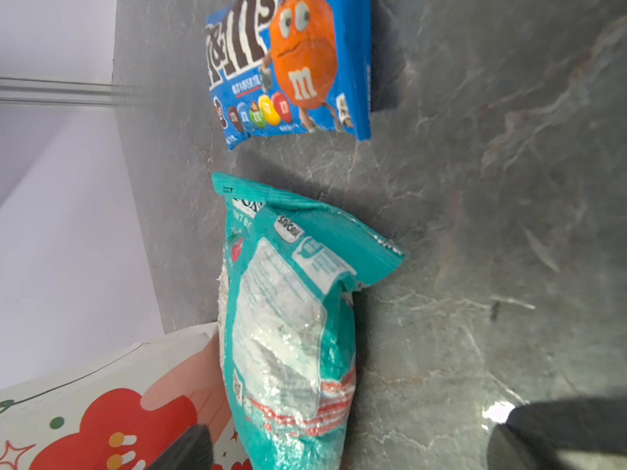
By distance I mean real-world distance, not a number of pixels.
How far apart, point to point, are the point at x=65, y=97 and the point at x=31, y=98? Use a full sentence.
Answer:
The distance separating the point at x=65, y=97 and the point at x=31, y=98 is roughly 49 millimeters.
How far back is the point at x=294, y=145 relative to the point at x=323, y=70, as seen by the camera? Use a full sentence.
Answer:
Depth-wise, the point at x=294, y=145 exceeds the point at x=323, y=70 by 56 millimeters.
Is the point at x=65, y=97 more than 300 millimeters from where the picture was taken? Write 1 for yes and 0 for no.
Answer:
1
depth from camera for the point at x=31, y=98
Use a full sentence.
Answer:
The range from the camera to the point at x=31, y=98 is 683 millimeters.
What's the distance from my viewpoint to the point at x=502, y=227? Use a full sentence.
Answer:
The camera sees the point at x=502, y=227 at a depth of 81 millimeters.
